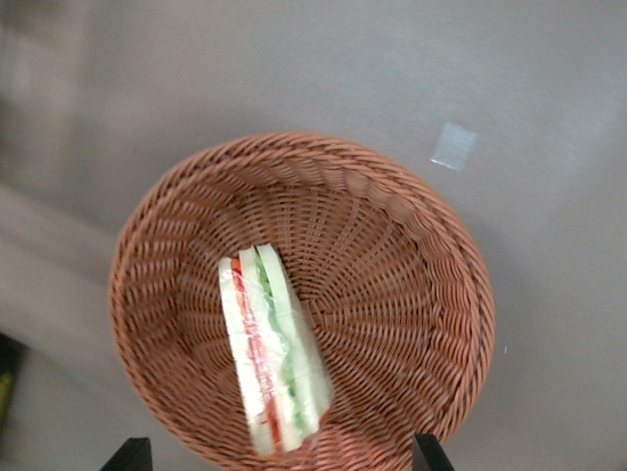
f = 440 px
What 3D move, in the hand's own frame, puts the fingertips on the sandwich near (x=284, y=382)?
left by 0.6 cm / down by 3.7 cm / forward by 12.7 cm
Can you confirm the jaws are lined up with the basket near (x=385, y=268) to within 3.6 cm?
no
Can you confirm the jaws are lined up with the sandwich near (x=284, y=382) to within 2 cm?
no
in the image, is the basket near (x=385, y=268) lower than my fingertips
no
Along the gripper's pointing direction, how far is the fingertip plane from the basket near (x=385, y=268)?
20.1 cm
